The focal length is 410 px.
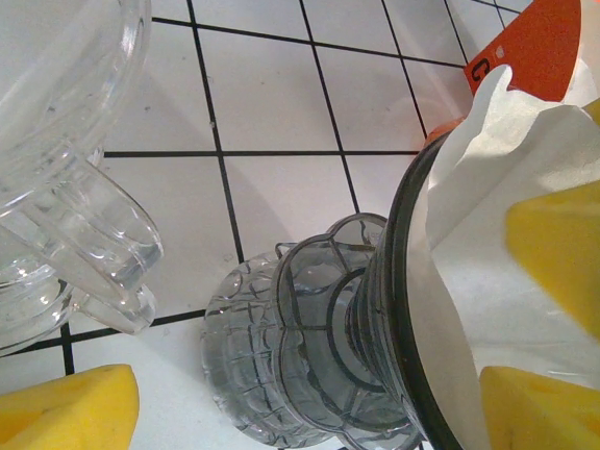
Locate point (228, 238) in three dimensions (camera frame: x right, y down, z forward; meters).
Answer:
(-0.045, 0.008, 0.258)

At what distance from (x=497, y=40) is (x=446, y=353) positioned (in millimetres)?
409

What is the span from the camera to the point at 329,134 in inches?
12.72

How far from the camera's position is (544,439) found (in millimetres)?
68

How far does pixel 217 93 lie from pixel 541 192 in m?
0.230

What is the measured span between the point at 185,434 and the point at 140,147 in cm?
16.6

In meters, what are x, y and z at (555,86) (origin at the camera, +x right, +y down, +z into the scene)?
(0.213, -0.115, 0.343)

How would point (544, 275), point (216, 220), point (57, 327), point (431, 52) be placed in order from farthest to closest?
1. point (431, 52)
2. point (216, 220)
3. point (57, 327)
4. point (544, 275)

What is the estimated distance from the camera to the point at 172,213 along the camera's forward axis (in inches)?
9.70

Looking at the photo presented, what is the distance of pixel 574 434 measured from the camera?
6.2cm

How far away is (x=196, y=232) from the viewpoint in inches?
9.82

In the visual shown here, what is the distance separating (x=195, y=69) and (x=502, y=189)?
0.234 metres

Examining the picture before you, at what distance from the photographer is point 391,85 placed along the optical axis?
37.5 cm

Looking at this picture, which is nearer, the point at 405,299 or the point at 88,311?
the point at 405,299

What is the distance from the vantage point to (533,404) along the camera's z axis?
7.1 centimetres

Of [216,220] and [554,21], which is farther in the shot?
[554,21]

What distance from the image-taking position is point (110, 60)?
256mm

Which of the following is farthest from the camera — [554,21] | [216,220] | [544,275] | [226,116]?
[554,21]

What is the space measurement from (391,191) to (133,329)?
8.60 inches

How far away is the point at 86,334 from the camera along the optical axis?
206 millimetres

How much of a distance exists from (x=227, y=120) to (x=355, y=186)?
10.8cm

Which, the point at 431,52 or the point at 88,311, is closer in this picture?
the point at 88,311

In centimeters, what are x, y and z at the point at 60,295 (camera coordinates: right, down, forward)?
(-11.9, 3.5, 20.3)
